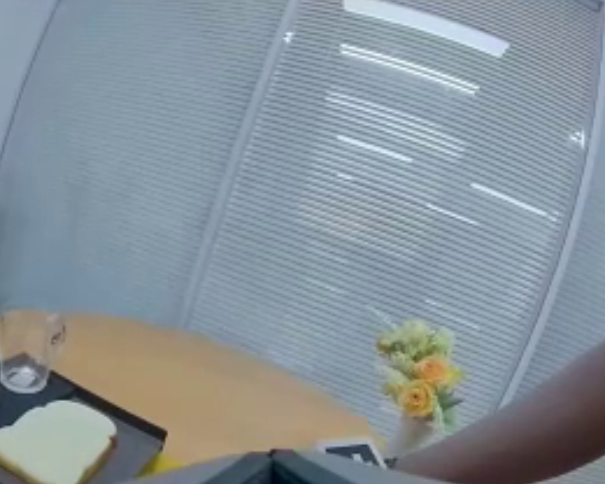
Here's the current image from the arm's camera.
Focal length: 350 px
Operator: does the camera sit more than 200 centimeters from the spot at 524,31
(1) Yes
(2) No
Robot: (2)
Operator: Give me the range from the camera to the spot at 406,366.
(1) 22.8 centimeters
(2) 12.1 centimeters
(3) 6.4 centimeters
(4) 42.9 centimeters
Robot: (4)
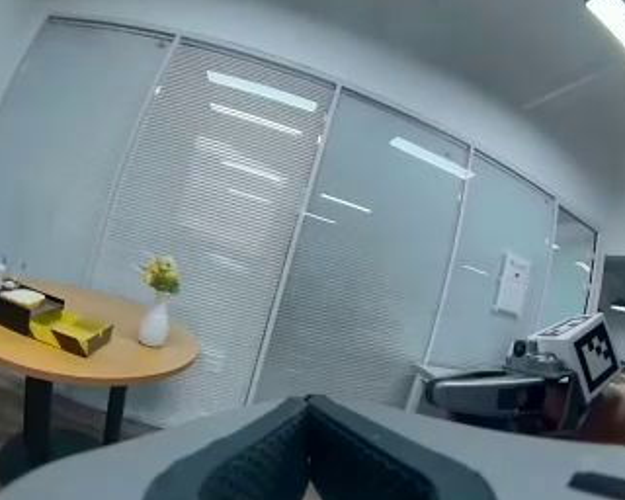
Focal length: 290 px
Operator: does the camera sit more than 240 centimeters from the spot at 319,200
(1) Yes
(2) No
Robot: (2)
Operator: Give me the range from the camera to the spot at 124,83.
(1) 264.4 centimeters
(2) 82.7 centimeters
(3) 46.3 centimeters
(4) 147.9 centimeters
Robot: (4)
